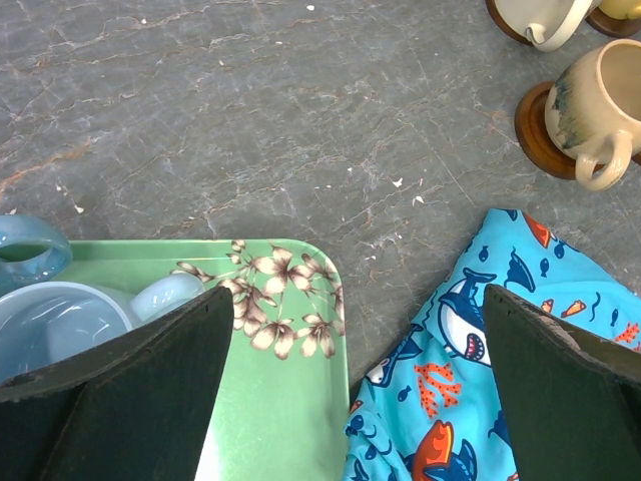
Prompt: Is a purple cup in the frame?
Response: No

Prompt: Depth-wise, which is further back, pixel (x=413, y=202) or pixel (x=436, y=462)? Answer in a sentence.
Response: Pixel (x=413, y=202) is the more distant one.

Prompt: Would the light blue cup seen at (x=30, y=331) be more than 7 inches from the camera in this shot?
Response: Yes

